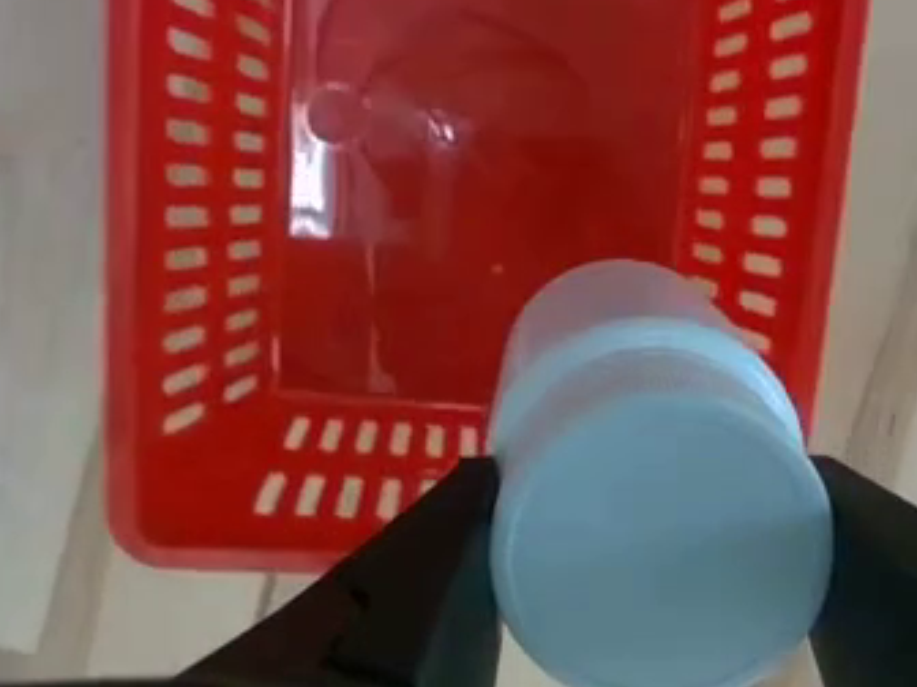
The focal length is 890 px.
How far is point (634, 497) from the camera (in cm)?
8.9
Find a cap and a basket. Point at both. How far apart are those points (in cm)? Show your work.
Cap: pixel (533, 549), depth ≈ 8.9 cm
Basket: pixel (481, 170), depth ≈ 19.0 cm
Gap in the image plane ≈ 6.1 cm
Depth gap = 19.0 - 8.9 = 10.1 cm
Straight-line distance = sqrt(gap in the image plane^2 + depth gap^2) = sqrt(6.1^2 + 10.1^2) = 11.8 cm
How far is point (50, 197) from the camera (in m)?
0.182
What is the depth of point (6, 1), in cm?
17.5
